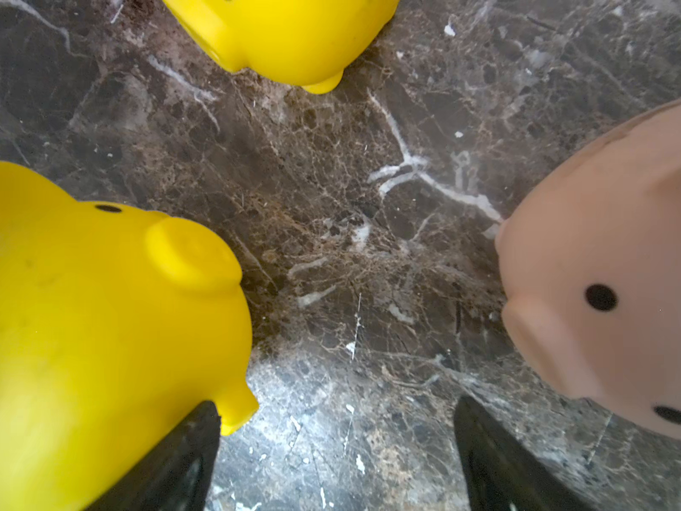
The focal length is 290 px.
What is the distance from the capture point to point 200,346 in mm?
94

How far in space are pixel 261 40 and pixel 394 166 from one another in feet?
0.290

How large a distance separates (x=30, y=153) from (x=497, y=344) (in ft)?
0.956

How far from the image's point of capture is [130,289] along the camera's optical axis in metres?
0.082

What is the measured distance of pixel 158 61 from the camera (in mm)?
168

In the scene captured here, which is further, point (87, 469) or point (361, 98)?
point (361, 98)

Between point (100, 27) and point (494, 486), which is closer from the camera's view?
point (494, 486)

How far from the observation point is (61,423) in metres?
0.066

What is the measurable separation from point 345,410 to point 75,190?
198 mm

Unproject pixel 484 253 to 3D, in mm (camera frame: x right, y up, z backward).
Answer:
(81, 1, -162)

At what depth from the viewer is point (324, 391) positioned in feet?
0.528

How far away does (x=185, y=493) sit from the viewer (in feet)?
0.257

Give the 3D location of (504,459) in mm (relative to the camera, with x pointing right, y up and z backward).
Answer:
(39, -46, -70)

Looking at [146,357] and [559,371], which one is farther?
[559,371]

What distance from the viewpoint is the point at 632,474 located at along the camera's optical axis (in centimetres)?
15.8

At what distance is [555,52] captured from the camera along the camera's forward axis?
0.543 ft

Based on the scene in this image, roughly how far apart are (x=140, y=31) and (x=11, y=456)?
0.666 feet
